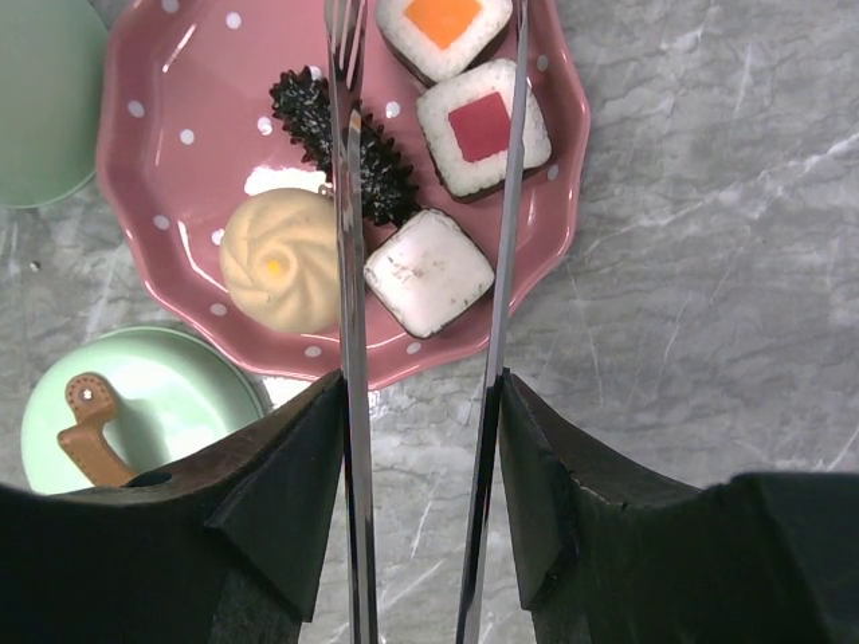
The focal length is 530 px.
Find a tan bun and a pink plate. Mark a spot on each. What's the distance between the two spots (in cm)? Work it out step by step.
Tan bun: at (278, 244), depth: about 19.4 cm
Pink plate: at (192, 141), depth: about 22.4 cm
Gap across the image: about 6.7 cm
Depth gap = 22.4 - 19.4 = 3.0 cm
Total distance = sqrt(gap across the image^2 + depth gap^2) = sqrt(6.7^2 + 3.0^2) = 7.3 cm
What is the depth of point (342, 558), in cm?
25.6
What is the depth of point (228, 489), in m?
0.072
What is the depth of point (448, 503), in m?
0.249
